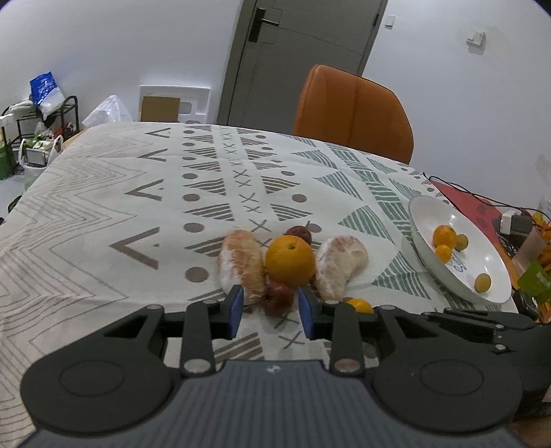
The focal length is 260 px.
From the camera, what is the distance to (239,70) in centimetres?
133.5

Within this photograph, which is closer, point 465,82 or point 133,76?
point 465,82

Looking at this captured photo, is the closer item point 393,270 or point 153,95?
point 393,270

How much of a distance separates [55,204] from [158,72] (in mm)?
1460

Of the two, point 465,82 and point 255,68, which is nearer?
point 465,82

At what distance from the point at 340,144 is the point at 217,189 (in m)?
0.59

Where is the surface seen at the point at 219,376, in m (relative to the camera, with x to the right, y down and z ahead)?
(-0.013, 0.036, 0.055)

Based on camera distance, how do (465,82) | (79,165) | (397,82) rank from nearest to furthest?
(79,165) → (465,82) → (397,82)

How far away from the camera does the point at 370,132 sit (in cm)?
77.4

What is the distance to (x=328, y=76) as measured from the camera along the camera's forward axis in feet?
2.09

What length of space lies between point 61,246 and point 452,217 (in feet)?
1.69

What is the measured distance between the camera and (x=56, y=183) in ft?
0.72

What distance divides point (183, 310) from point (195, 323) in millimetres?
98

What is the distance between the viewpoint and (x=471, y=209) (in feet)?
1.71

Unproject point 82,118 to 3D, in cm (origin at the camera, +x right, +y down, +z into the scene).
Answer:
(-127.1, -74.8, 123.8)

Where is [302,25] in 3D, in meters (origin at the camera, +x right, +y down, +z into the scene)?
(0.183, -1.252, 1.188)

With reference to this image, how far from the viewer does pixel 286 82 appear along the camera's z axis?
1443mm

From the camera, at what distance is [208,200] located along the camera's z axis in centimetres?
26.1

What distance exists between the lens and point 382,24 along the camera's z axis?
1.18m

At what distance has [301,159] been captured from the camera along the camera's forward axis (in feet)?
1.28

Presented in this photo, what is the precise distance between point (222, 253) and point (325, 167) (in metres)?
0.26

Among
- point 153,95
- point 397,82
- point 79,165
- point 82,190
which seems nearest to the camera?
point 82,190

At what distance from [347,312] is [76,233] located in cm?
22.6
